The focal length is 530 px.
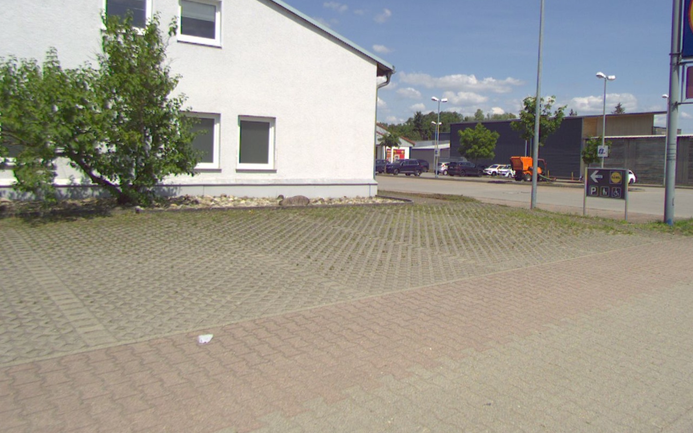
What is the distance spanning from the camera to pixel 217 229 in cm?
885

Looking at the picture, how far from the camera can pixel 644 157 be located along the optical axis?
55659mm

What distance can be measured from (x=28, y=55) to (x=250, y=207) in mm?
5487

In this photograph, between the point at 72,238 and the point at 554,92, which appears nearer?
the point at 72,238

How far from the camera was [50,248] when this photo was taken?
709cm

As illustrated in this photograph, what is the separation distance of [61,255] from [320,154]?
29.5 ft

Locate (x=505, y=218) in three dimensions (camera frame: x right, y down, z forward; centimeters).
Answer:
(348, 4, 1159)

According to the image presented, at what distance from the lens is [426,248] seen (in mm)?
7980

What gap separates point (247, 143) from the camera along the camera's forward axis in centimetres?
1408

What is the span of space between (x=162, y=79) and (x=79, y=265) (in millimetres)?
5792

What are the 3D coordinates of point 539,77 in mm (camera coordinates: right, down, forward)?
(5198, -3595, 13898)

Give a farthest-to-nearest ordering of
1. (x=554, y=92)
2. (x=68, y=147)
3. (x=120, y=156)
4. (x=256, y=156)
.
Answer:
(x=554, y=92), (x=256, y=156), (x=120, y=156), (x=68, y=147)

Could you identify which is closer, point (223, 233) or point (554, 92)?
point (223, 233)

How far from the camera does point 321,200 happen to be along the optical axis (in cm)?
1334

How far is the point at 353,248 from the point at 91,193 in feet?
23.7

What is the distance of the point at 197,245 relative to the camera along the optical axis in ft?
25.0

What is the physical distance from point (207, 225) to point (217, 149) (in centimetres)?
487

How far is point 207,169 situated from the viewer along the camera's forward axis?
13.4 metres

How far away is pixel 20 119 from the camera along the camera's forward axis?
954cm

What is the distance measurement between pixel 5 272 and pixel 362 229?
529 centimetres

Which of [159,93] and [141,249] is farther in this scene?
[159,93]

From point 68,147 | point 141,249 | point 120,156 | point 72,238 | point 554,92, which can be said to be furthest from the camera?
point 554,92

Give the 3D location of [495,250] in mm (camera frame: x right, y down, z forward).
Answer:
(2249, 488, 8021)
